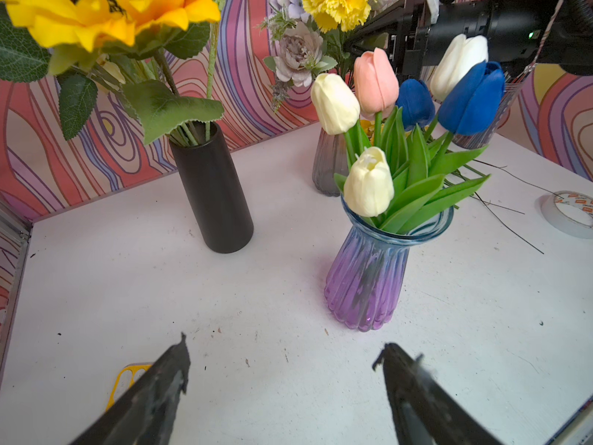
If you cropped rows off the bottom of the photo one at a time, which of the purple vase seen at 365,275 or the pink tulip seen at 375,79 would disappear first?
the purple vase

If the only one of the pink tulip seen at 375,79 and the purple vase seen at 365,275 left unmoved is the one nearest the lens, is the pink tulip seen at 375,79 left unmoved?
yes

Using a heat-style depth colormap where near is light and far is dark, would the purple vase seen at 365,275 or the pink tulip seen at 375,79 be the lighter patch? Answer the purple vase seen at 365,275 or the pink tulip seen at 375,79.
the pink tulip

